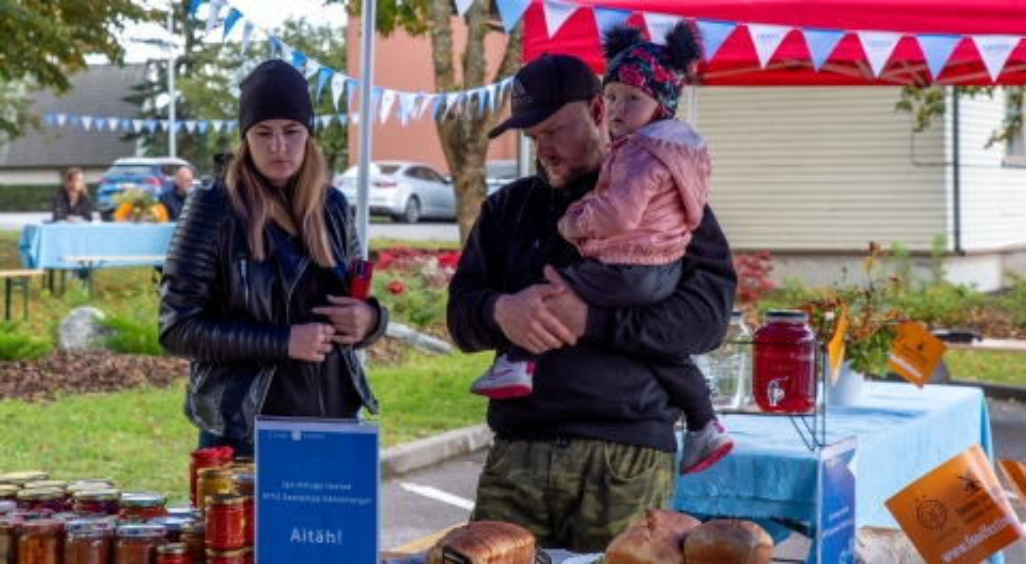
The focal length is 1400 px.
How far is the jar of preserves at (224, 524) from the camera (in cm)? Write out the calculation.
Opposite edges: (224, 493), (224, 550)
Actual size ≈ 10.7 cm
Size in the image = 550 - 493 = 57 px
Depth = focal length * actual size / size in the image = 1400 * 10.7 / 57 = 262.8 cm
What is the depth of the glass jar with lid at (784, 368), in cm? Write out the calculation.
Opposite edges: (785, 310), (784, 414)
Actual size ≈ 32.4 cm
Size in the image = sqrt((785 - 784)^2 + (414 - 310)^2) = 104 px
Depth = focal length * actual size / size in the image = 1400 * 32.4 / 104 = 436.2 cm
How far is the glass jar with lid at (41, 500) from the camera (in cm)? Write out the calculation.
Opposite edges: (17, 497), (65, 500)
Actual size ≈ 10.2 cm
Size in the image = sqrt((65 - 17)^2 + (500 - 497)^2) = 48 px
Depth = focal length * actual size / size in the image = 1400 * 10.2 / 48 = 297.5 cm
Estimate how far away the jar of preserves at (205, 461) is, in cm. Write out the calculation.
Opposite edges: (233, 450), (190, 501)
Actual size ≈ 14.5 cm
Size in the image = sqrt((233 - 190)^2 + (501 - 450)^2) = 67 px
Depth = focal length * actual size / size in the image = 1400 * 14.5 / 67 = 303.0 cm
